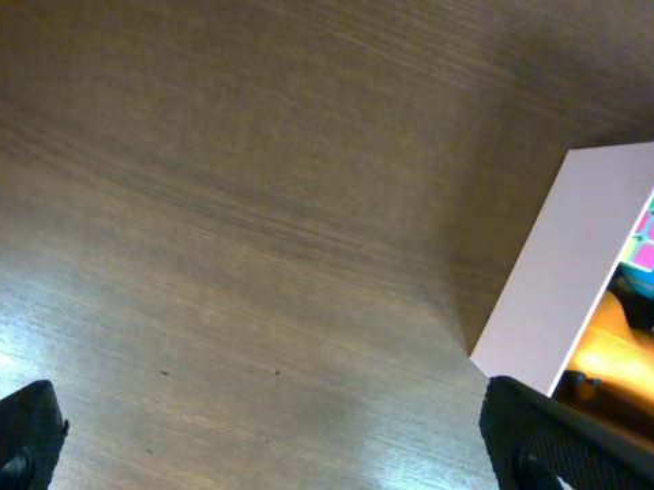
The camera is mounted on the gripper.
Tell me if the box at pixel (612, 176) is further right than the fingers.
yes

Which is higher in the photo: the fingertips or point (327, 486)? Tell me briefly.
In the photo, the fingertips appear higher than point (327, 486).

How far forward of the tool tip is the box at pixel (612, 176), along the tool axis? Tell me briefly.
20.8 centimetres more.

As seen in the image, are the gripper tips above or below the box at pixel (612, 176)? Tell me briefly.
In the image, the gripper tips are below the box at pixel (612, 176).

